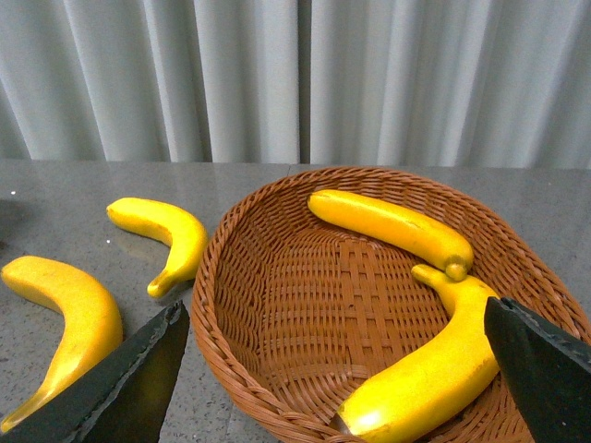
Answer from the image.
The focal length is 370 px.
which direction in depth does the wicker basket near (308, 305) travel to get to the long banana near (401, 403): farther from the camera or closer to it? closer
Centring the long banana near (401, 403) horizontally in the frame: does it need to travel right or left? left
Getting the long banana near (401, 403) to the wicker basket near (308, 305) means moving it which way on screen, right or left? left
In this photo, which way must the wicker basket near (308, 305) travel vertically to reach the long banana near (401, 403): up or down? down
